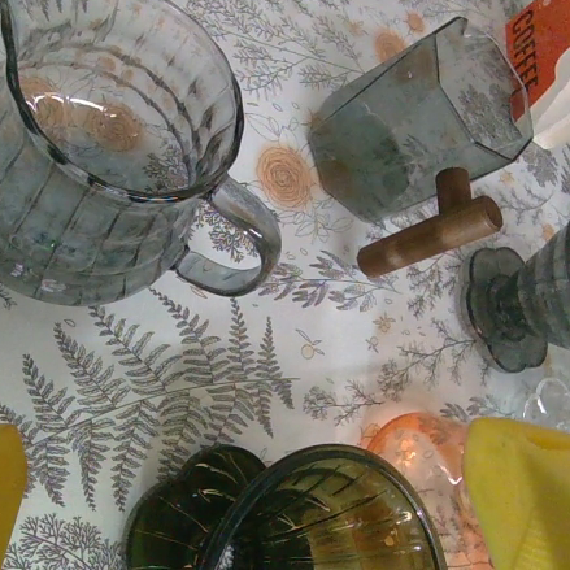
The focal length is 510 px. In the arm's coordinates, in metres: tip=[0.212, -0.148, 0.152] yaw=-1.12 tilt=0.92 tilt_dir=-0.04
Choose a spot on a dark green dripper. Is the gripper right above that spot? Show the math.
Dark green dripper: at (314, 518)
Where the gripper would land: (65, 438)
Gap right in the image: about 0.093 m
Gap up in the image: about -0.032 m
Image right, in the arm's axes = (cos(yaw), sin(yaw)) = (cos(-1.12), sin(-1.12)) = (0.436, -0.900)
Image up, in the arm's axes = (-sin(yaw), cos(yaw)) = (0.900, 0.436)
Move = gap right * image right + gap up * image up = 0.093 * (0.436, -0.900) + (-0.032) * (0.900, 0.436) = (0.012, -0.098) m
New position = tip + move = (0.212, -0.148) + (0.012, -0.098) = (0.224, -0.246) m
Distance to move = sqrt(0.012^2 + (-0.098)^2) = 0.099 m
Lined up (within 0.02 m)? 0.099 >= 0.02, so no
